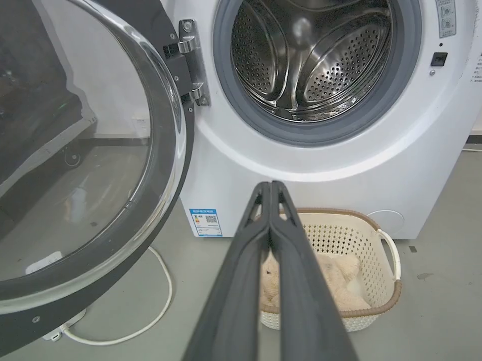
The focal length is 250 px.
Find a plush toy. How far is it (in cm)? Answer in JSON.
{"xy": [340, 267], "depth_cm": 55.2}
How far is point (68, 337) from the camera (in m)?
0.52
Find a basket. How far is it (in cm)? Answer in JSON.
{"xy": [345, 233], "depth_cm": 60.5}
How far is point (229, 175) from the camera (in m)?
0.54
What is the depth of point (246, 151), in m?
0.53
